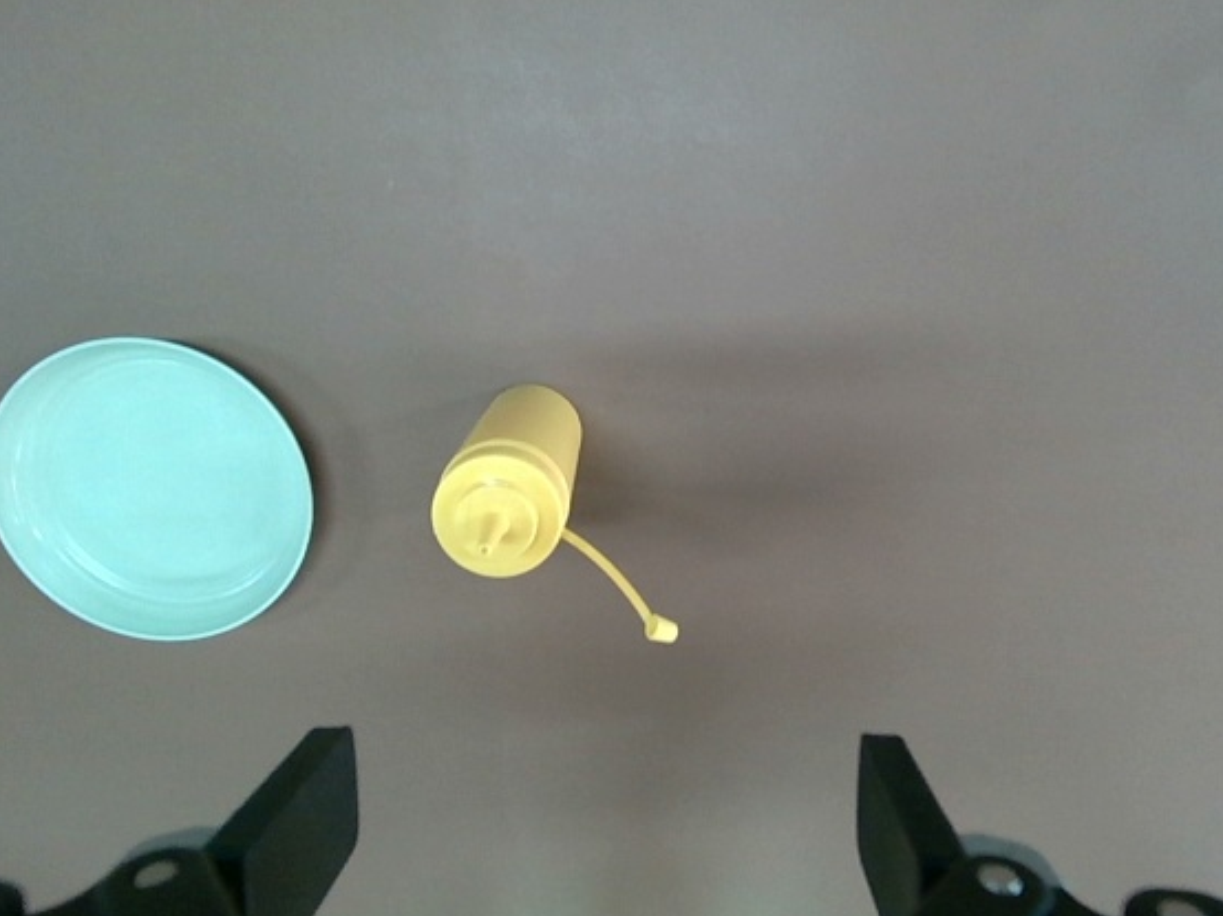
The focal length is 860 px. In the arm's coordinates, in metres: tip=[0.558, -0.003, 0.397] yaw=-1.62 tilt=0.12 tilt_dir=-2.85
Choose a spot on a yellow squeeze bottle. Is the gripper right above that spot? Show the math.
Yellow squeeze bottle: pixel (502, 497)
Spot straight below the gripper: (624, 394)
Error right in the image ≈ -0.056 m
Error up in the image ≈ -0.018 m
Image right, in the arm's axes = (cos(yaw), sin(yaw)) = (cos(-1.62), sin(-1.62)) = (-0.049, -0.999)
Image up, in the arm's axes = (-sin(yaw), cos(yaw)) = (0.999, -0.049)
Move = error right · image right + error up · image up = -0.056 · (-0.049, -0.999) + (-0.018) · (0.999, -0.049) = (-0.015, 0.057) m
Target = tip + move = (0.558, -0.003) + (-0.015, 0.057) = (0.543, 0.054) m
Length of the move = √((-0.015)² + 0.057²) = 0.059 m
Lined up (within 0.02 m)? 0.059 ≥ 0.02, so no
